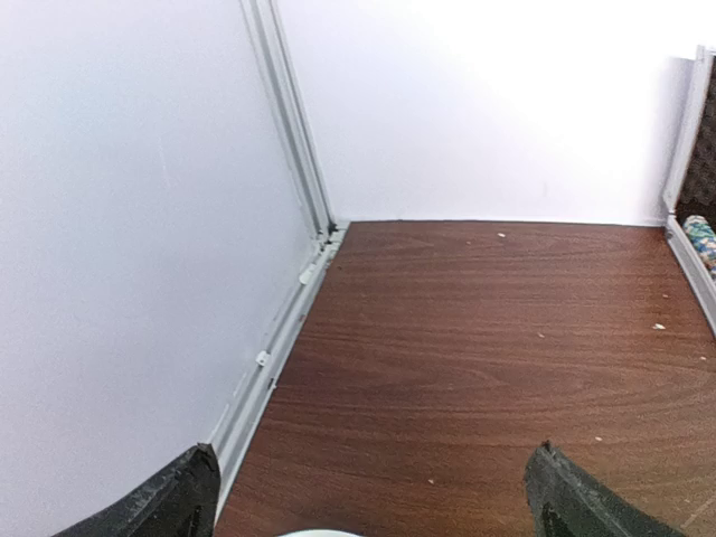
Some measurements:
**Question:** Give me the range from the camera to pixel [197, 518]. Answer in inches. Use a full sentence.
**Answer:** The estimated depth of pixel [197, 518] from the camera is 3.1 inches.

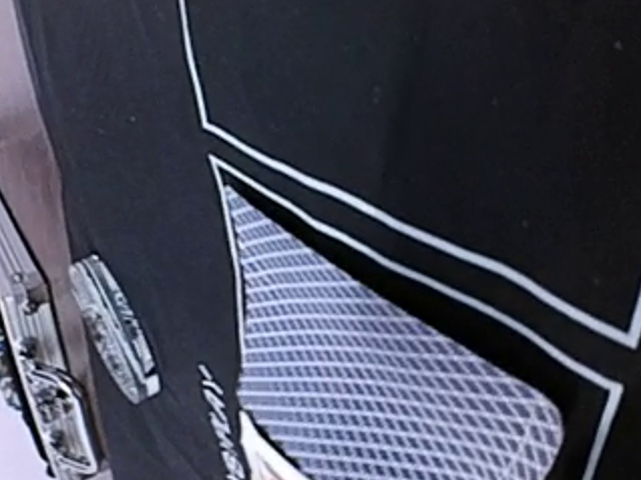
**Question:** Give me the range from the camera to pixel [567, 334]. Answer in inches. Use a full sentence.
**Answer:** The estimated depth of pixel [567, 334] from the camera is 3.3 inches.

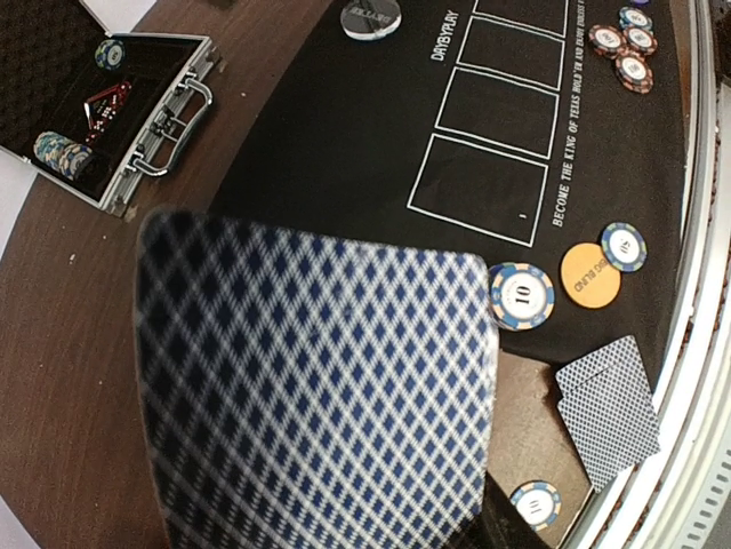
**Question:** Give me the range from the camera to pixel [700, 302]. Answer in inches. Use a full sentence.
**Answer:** The estimated depth of pixel [700, 302] from the camera is 9.4 inches.

